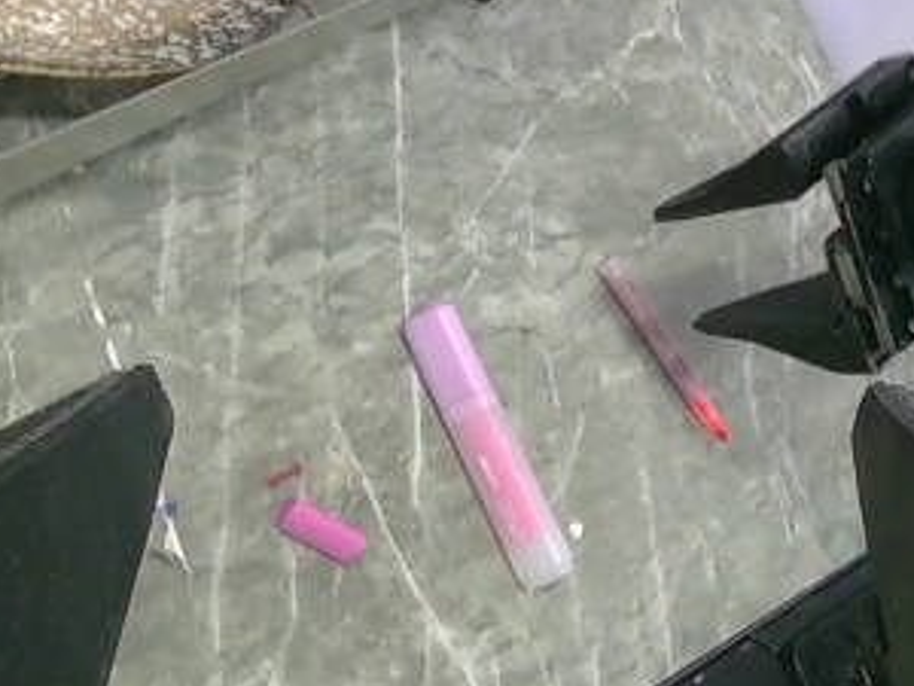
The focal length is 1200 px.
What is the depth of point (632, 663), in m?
0.493
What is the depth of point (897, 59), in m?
0.502
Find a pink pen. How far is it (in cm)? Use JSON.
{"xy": [482, 437], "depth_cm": 46.8}
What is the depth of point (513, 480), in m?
0.466
